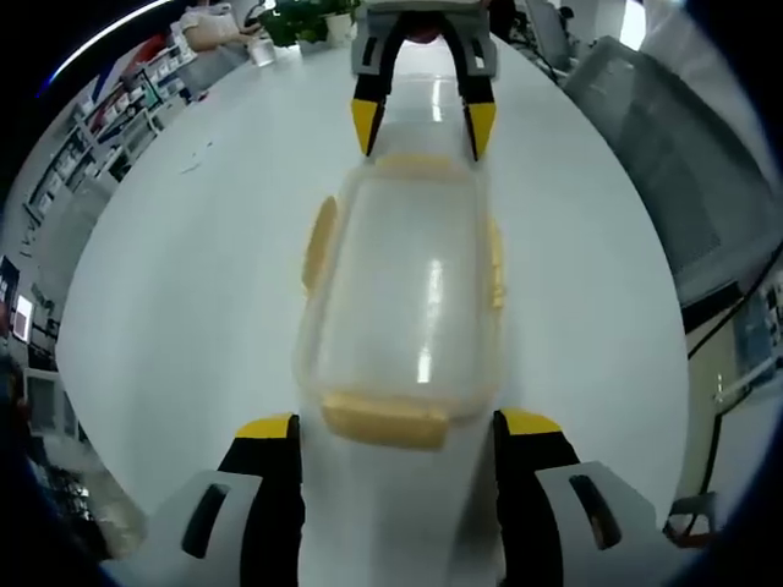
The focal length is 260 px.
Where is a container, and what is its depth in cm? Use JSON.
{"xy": [398, 355], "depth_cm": 14.3}
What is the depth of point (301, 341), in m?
0.150
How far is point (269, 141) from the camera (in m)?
0.253
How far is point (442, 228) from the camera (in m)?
0.173
